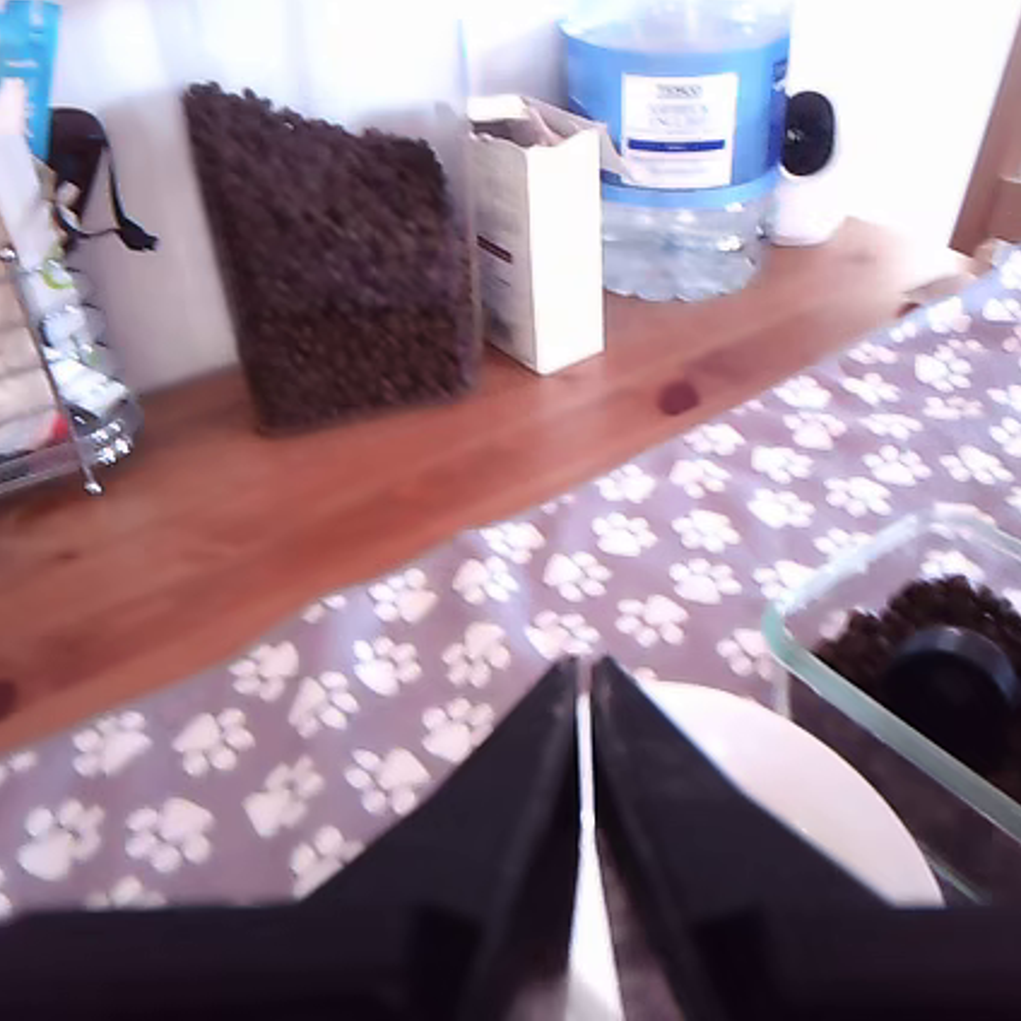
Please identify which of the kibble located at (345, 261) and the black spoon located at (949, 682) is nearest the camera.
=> the black spoon
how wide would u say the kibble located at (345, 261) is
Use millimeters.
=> around 130mm
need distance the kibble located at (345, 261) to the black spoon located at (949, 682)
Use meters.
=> around 0.379m
